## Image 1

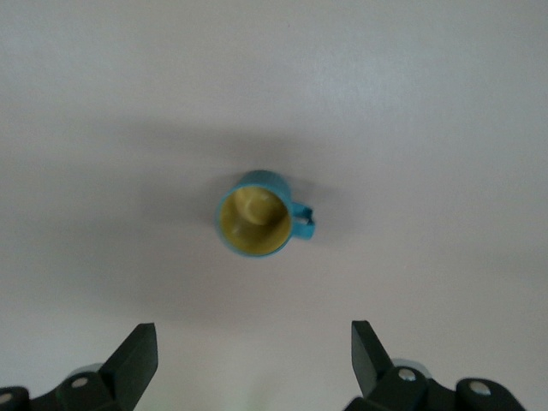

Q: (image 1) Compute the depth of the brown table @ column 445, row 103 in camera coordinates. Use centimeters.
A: 38.6 centimetres.
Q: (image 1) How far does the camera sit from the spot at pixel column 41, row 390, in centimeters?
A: 55.6 centimetres.
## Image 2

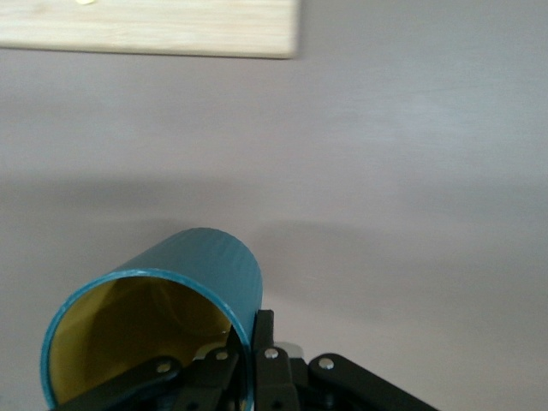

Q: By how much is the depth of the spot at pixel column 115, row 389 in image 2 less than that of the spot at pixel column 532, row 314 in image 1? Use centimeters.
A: 35.7 centimetres.
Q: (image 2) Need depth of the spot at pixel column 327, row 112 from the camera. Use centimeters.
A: 28.7 centimetres.
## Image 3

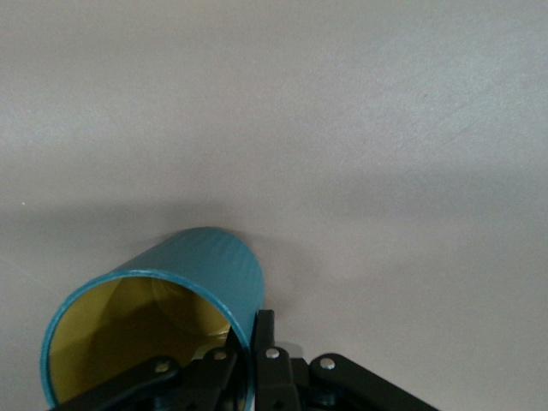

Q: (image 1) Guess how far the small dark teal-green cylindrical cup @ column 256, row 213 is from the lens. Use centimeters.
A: 43.1 centimetres.
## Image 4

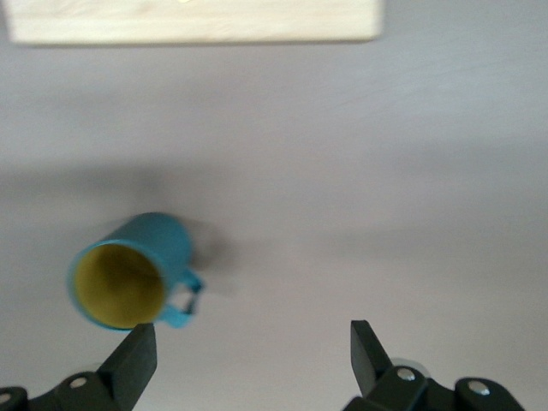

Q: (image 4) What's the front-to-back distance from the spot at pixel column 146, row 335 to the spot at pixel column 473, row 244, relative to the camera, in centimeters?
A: 22.0 centimetres.
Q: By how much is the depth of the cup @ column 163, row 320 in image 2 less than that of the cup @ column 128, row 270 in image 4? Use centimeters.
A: 13.3 centimetres.
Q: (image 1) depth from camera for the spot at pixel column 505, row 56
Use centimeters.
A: 36.8 centimetres.
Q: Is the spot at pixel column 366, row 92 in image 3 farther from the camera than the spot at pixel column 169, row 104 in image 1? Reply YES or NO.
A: NO.
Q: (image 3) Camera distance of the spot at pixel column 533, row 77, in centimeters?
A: 20.1 centimetres.
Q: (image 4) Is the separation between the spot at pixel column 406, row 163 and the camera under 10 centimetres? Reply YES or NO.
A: NO.
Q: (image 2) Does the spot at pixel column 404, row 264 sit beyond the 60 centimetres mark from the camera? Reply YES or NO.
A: NO.
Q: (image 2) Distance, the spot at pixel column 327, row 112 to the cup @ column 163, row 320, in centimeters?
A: 20.8 centimetres.
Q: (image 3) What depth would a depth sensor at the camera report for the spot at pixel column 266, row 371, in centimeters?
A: 10.7 centimetres.
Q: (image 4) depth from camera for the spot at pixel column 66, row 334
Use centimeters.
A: 37.7 centimetres.
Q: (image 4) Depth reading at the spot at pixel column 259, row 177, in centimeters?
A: 33.9 centimetres.
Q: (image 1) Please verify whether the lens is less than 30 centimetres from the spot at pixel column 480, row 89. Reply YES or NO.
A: NO.
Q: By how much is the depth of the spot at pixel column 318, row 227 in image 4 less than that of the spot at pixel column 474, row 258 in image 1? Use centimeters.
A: 8.6 centimetres.
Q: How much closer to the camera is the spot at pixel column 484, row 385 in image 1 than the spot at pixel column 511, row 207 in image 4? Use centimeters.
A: 25.6 centimetres.
